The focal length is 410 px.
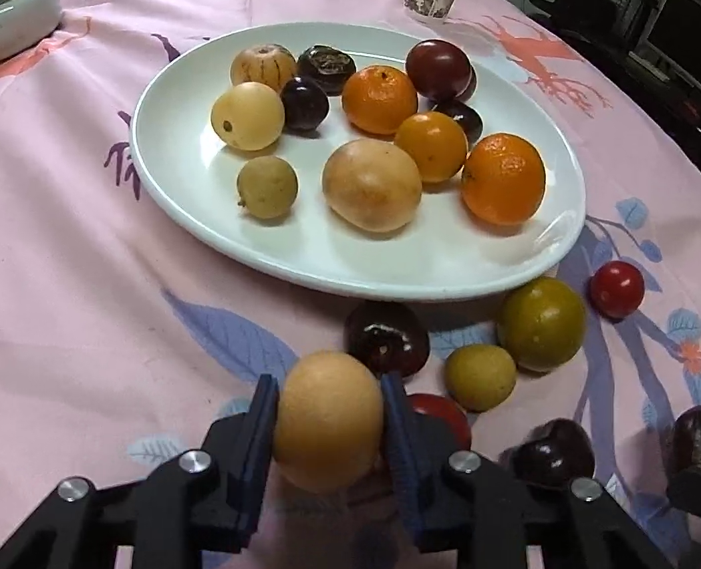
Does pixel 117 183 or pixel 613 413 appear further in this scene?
pixel 117 183

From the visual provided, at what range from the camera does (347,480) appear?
0.346 ft

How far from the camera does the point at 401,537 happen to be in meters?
0.118

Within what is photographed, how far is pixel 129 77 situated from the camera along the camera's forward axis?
0.258 metres

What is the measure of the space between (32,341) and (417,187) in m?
0.184

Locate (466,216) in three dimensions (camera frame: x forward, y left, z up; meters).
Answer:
(0.207, -0.061, 0.035)

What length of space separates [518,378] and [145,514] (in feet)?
0.497

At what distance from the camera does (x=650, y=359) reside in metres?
0.179

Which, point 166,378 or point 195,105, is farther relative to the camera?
point 195,105

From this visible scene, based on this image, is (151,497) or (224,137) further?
(224,137)

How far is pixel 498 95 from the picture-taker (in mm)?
266

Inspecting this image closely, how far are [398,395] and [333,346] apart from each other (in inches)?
2.14

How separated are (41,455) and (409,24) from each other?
1.565 feet

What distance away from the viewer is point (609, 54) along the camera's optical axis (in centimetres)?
82.1

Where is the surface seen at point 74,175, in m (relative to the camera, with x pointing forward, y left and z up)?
(0.188, 0.155, 0.062)

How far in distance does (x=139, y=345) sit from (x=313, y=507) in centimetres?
9.0

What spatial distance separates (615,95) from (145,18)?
20.71 inches

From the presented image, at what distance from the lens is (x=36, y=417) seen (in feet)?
0.391

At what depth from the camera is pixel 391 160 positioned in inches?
6.83

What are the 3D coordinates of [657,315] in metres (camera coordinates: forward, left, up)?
(0.197, -0.186, -0.019)

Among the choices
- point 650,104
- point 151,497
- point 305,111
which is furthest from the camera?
point 650,104

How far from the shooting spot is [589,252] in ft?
0.690

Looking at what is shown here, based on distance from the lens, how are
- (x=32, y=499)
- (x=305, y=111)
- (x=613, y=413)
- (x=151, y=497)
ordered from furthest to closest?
1. (x=305, y=111)
2. (x=613, y=413)
3. (x=32, y=499)
4. (x=151, y=497)
